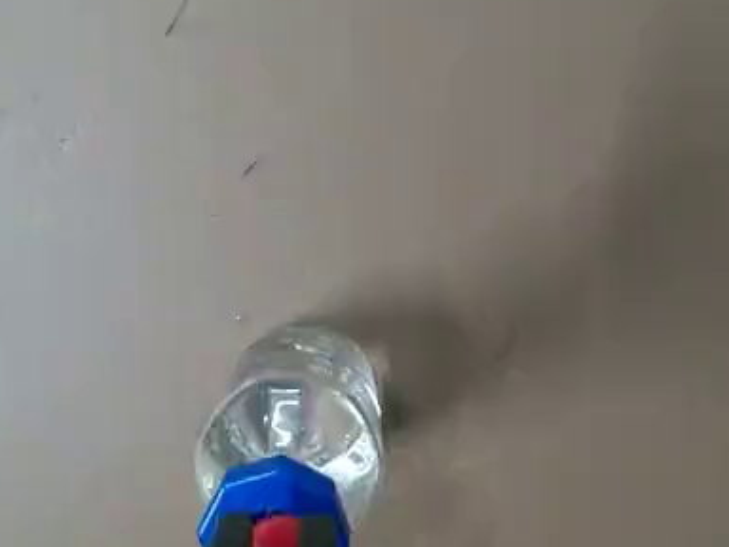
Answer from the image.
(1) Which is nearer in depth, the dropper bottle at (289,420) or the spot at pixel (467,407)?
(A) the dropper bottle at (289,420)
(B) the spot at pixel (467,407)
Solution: A
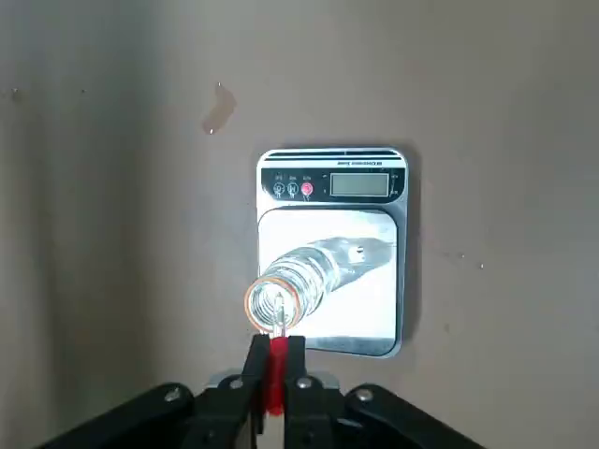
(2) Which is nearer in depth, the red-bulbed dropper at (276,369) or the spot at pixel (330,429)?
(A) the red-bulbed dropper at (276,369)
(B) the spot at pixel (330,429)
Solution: B
